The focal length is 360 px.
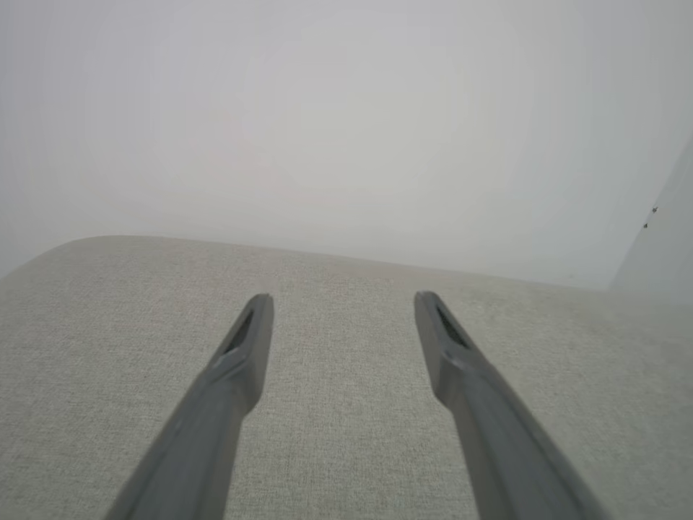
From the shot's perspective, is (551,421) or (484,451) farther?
(551,421)

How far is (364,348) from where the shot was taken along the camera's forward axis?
0.330 meters

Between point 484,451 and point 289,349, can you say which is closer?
point 484,451

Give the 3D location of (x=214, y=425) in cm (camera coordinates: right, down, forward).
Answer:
(-2.4, 3.1, 6.7)

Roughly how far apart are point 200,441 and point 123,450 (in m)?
0.215

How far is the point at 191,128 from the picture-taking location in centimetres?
58.8

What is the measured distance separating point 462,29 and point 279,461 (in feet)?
2.037

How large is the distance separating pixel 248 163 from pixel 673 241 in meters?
0.902

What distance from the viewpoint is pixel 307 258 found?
1.624ft

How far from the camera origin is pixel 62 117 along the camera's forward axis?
567 millimetres

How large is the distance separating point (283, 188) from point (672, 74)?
0.719m

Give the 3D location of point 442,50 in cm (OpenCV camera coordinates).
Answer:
(15.3, -33.5, 55.2)

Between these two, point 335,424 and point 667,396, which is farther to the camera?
point 667,396

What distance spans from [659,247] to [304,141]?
0.787 m

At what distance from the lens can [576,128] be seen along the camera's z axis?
2.052 ft

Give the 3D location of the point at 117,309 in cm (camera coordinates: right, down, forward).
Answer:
(-22.3, 4.8, 34.3)

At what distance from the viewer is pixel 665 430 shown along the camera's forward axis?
0.965 ft

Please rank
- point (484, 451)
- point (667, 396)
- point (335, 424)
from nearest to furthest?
point (484, 451), point (335, 424), point (667, 396)

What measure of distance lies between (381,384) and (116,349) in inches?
8.74

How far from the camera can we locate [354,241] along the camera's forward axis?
0.703m

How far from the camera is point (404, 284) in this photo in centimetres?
45.9

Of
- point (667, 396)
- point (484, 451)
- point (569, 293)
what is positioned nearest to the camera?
point (484, 451)

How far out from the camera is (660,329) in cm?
45.9
